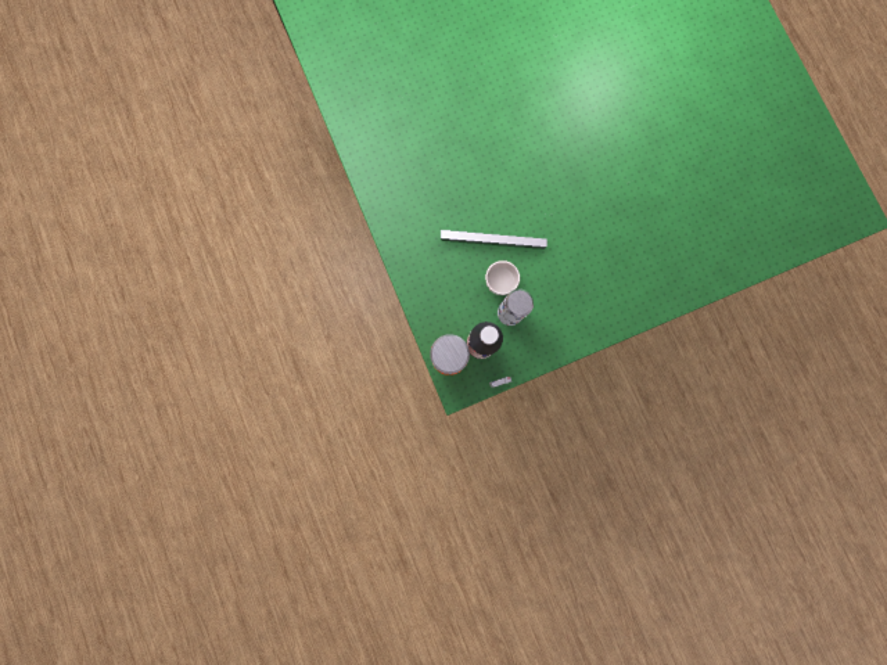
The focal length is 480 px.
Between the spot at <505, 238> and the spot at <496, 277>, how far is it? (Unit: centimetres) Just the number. 8.3
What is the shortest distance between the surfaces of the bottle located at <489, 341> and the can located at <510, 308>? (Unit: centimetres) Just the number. 3.3
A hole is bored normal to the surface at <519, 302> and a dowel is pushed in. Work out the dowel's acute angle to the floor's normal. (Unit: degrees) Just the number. 0
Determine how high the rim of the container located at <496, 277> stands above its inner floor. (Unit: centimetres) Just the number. 3.0
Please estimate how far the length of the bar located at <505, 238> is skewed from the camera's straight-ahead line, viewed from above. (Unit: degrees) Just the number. 85
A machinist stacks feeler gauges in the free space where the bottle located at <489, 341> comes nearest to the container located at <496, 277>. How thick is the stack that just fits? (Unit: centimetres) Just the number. 7.7
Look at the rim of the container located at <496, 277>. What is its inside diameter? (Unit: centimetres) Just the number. 6.5
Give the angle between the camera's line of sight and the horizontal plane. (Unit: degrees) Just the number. 84
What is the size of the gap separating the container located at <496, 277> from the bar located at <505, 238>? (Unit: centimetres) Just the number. 4.2
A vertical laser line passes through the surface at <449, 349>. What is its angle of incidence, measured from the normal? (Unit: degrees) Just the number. 0
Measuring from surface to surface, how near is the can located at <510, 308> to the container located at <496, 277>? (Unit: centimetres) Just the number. 1.1
